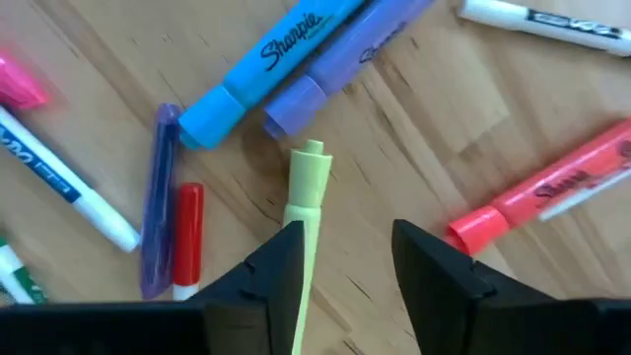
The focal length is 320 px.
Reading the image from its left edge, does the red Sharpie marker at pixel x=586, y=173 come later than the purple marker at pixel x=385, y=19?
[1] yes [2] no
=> [1]
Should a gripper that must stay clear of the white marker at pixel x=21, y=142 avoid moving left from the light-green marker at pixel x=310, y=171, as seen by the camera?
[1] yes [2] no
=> [1]
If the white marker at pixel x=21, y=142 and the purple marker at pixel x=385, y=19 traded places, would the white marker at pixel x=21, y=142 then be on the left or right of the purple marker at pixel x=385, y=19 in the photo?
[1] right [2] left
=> [1]
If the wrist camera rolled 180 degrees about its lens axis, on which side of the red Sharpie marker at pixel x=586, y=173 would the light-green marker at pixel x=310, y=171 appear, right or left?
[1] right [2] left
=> [1]
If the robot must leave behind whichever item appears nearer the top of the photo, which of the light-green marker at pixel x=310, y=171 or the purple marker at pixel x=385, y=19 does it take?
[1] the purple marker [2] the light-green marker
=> [2]
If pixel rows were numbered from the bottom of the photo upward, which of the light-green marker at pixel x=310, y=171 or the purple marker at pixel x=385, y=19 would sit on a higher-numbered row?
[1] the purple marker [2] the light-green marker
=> [1]
